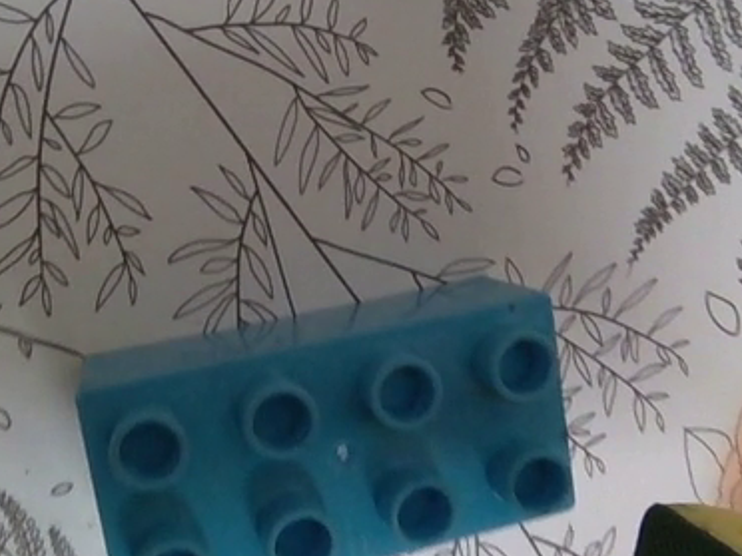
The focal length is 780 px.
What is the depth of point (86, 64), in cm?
10.8
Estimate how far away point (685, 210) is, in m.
0.128
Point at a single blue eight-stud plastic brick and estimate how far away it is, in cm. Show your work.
Location: (326, 449)
Opposite edges: (96, 493), (561, 394)
Size in the image = √((561 - 96)² + (493 - 394)²) = 475 px
Physical size ≈ 6.2 cm
Distance from the camera = focal length × physical size / size in the image = 780 × 6.2 / 475 = 10.2 cm
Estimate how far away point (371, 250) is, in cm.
11.9
